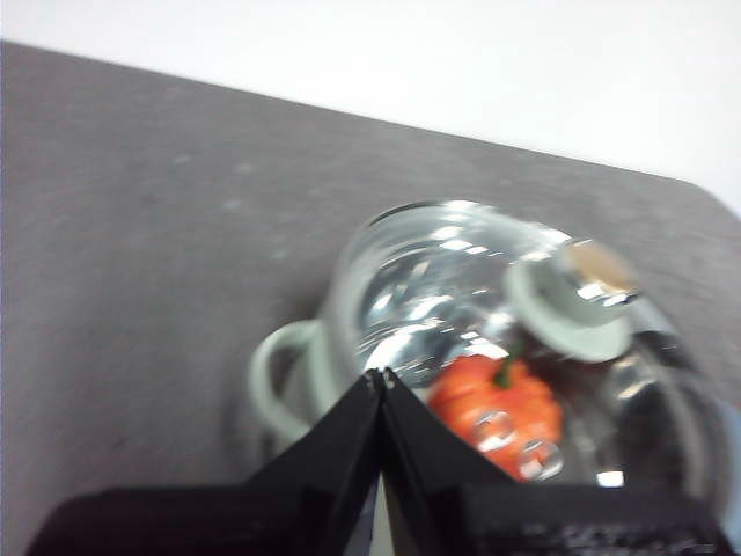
How do I reposition the tool tip sideways and up or down so it's aimed at the orange pumpkin at pixel 497,405?
1) left by 67 mm / down by 101 mm
2) left by 67 mm / up by 101 mm
3) right by 67 mm / down by 101 mm
4) right by 67 mm / up by 101 mm
3
How far must I push the gripper forward so the fingertips line up with the orange pumpkin at pixel 497,405?
1) 140 mm
2) 43 mm
3) 23 mm
4) 77 mm
1
